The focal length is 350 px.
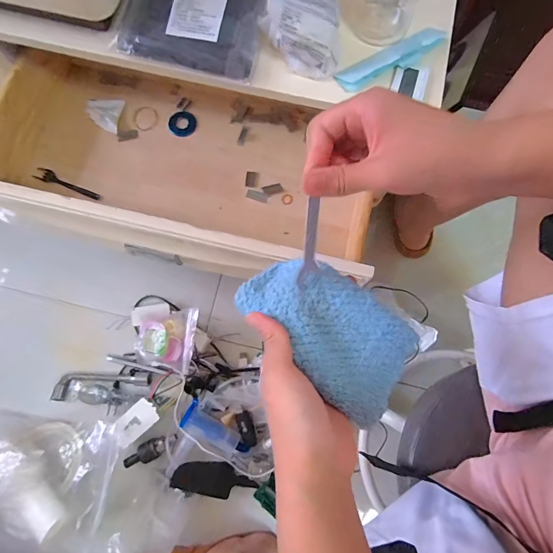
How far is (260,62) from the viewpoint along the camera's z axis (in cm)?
42.7

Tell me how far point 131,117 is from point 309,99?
32.0cm

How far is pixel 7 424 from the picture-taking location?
599 millimetres

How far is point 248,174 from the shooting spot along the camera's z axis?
55.5 cm

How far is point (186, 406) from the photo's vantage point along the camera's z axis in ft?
2.056

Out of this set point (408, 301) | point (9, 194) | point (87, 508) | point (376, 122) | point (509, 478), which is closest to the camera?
point (376, 122)

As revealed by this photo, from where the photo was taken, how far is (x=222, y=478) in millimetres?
577

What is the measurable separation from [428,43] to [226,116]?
31.0 centimetres

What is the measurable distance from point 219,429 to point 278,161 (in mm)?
456

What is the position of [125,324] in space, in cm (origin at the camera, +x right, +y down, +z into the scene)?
(-28.8, 9.1, 66.5)

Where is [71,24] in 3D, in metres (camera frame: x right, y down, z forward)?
(-0.249, -0.305, 0.424)

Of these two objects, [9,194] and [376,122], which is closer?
[376,122]

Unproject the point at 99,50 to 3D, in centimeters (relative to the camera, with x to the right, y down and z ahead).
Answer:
(-21.5, -27.5, 42.5)

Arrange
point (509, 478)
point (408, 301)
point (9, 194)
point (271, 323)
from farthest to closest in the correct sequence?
1. point (408, 301)
2. point (9, 194)
3. point (509, 478)
4. point (271, 323)

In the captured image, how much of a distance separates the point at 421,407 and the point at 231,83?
18.66 inches

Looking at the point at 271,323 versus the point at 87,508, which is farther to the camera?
the point at 87,508

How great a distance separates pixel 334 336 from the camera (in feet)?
0.860

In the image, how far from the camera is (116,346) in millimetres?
647

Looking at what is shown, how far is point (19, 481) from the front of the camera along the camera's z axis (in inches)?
20.62

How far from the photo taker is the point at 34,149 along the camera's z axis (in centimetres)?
52.2

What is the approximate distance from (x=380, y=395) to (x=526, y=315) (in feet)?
0.712

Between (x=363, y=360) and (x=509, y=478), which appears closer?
(x=363, y=360)

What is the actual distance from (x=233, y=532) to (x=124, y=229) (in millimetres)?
496
